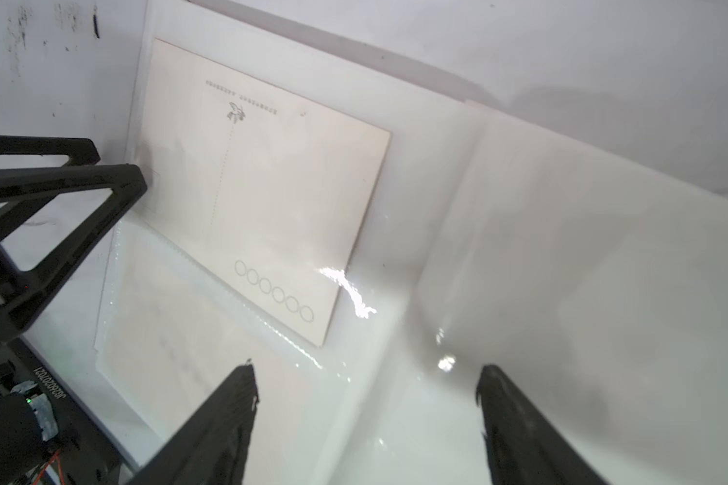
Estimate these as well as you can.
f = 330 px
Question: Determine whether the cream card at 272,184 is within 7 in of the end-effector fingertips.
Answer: Yep

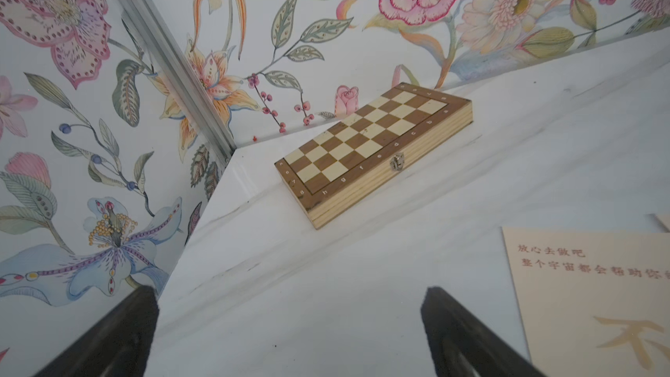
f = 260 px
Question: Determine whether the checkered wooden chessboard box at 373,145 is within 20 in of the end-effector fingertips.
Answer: Yep

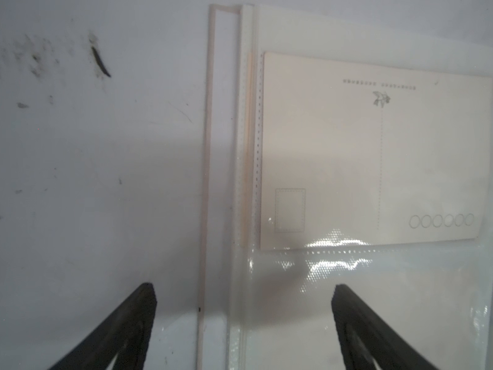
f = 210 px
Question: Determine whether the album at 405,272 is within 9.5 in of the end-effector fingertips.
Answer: Yep

